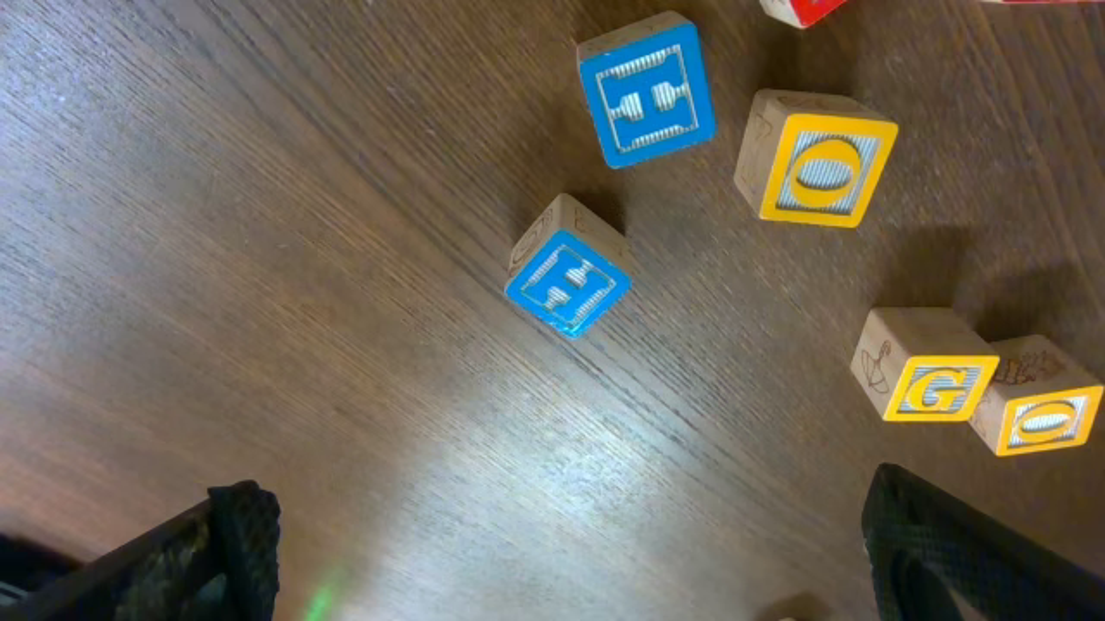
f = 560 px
- the blue block at x=570, y=283 grasp width: 2.9 centimeters.
- the blue block at x=570, y=283 z-depth: 17.5 centimeters.
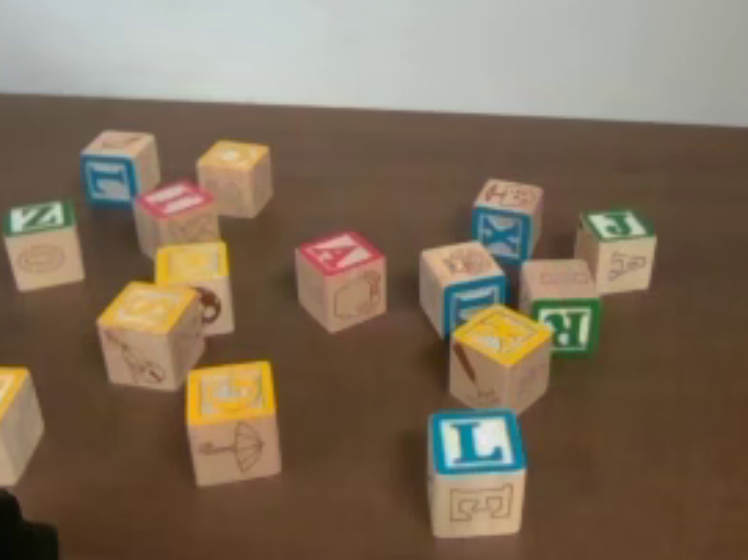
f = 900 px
- the cube at x=473, y=437 grasp width: 3.2 centimeters.
- the yellow block at x=230, y=387 z-depth: 32.8 centimeters.
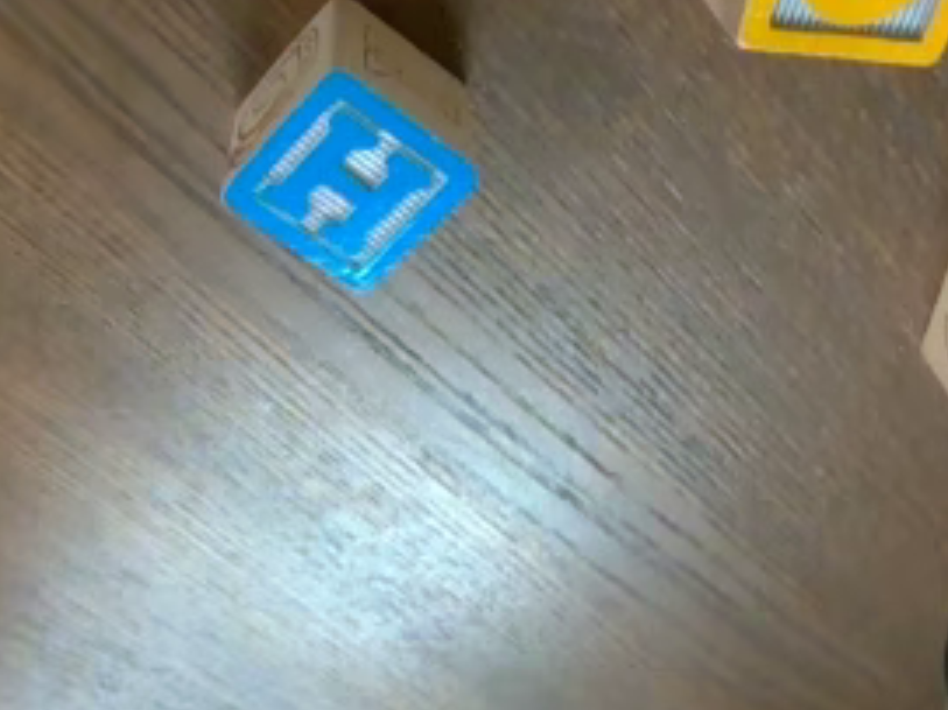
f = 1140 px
- the blue block at x=355, y=180 z-depth: 17.5 centimeters.
